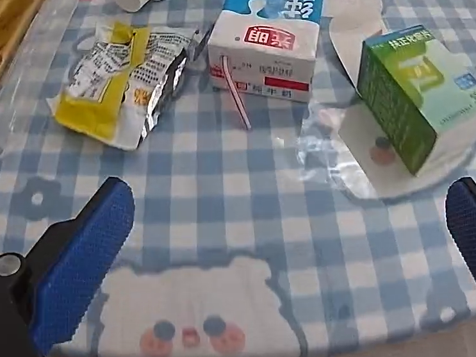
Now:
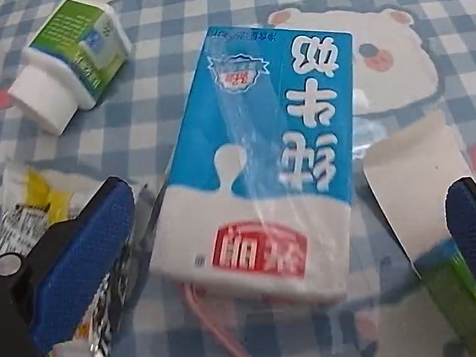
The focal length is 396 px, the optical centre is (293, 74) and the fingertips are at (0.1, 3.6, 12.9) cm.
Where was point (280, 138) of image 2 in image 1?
out of view
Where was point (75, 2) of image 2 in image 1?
out of view
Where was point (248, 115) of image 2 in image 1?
out of view
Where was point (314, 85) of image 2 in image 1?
out of view
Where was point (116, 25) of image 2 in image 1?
out of view
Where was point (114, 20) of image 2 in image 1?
out of view
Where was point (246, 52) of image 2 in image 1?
out of view
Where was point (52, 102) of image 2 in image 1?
out of view
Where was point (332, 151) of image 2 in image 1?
[311, 4]
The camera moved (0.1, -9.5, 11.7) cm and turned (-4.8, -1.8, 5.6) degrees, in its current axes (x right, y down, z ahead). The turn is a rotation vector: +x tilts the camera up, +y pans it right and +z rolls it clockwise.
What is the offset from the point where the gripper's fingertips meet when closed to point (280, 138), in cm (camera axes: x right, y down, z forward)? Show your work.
Match in image 1: out of view, so can't triangulate
Depth by eye ~ 13.9 cm
Right of the camera = (x - centre x) * depth / focal length = (280 - 293) * 13.9 / 396 = -0.5 cm
Down from the camera = (y - centre y) * depth / focal length = (138 - 74) * 13.9 / 396 = 2.2 cm
Offset = (right, down, depth) - fingertips = (-0.5, 2.2, 13.9) - (0.1, 3.6, 12.9) = (-0.6, -1.4, 1.0) cm
Would closing now pinch that exact spot? maybe
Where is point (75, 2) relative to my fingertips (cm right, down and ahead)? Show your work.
Match in image 1: out of view, so can't triangulate
Depth by eye ~ 18.8 cm
Right of the camera ~ -11.8 cm
Down from the camera ~ -3.9 cm
Offset = (right, down, depth) - fingertips = (-11.8, -3.9, 18.8) - (0.1, 3.6, 12.9) = (-11.9, -7.5, 5.9) cm
Would closing now pinch that exact spot? no
